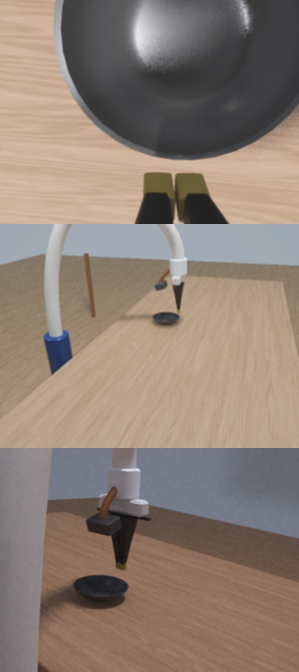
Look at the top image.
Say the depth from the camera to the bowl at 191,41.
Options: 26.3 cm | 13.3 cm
13.3 cm
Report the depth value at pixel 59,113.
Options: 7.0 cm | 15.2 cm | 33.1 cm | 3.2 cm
15.2 cm
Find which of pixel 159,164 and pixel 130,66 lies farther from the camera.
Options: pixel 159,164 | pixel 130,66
pixel 159,164
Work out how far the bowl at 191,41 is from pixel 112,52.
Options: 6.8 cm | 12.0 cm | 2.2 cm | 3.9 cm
3.9 cm
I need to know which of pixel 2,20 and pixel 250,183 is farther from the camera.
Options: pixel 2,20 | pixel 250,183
pixel 250,183
